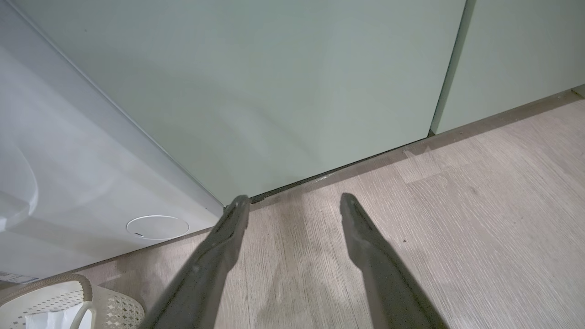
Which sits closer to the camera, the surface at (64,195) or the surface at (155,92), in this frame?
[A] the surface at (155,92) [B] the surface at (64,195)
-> A
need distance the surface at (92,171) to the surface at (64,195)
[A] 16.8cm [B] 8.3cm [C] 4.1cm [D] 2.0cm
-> B
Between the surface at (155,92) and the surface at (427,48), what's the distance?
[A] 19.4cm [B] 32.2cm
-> B
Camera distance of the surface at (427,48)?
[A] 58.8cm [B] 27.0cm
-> B
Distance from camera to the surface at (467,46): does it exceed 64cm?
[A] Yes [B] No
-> B
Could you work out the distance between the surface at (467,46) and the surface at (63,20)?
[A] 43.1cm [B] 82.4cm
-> A
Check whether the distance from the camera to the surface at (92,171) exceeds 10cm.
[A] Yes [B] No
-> A
